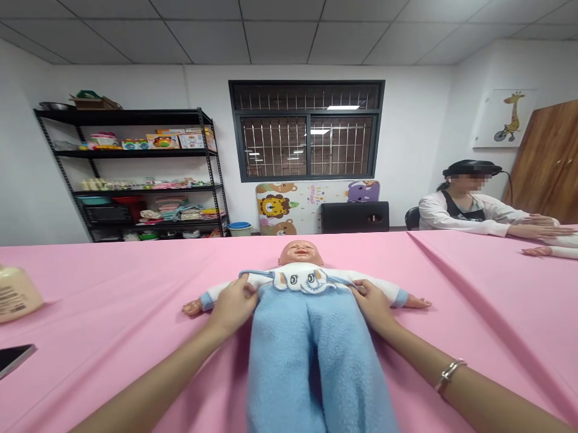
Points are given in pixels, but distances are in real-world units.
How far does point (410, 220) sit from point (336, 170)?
5.165 ft

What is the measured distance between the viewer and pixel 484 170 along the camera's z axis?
1051 millimetres

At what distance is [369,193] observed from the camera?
8.306ft

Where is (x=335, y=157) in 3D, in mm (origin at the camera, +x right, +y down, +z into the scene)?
(623, -1050, 2598)

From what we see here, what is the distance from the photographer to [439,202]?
3.789ft

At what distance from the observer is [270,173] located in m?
2.435

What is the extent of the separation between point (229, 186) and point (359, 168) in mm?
1733

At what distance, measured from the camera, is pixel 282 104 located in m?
2.182

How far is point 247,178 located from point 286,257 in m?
2.050

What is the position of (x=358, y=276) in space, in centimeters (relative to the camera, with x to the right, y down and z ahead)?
(15.4, 17.7, 42.9)

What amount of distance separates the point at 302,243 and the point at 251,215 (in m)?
1.970

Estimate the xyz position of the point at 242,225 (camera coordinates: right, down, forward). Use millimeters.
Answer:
(-567, 142, 2332)

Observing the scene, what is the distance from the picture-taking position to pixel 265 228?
2458mm

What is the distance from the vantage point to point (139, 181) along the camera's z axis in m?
2.270

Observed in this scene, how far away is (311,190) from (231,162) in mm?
1104

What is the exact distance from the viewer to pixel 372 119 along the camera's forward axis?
7.402 feet

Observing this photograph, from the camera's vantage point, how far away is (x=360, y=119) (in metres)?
2.348
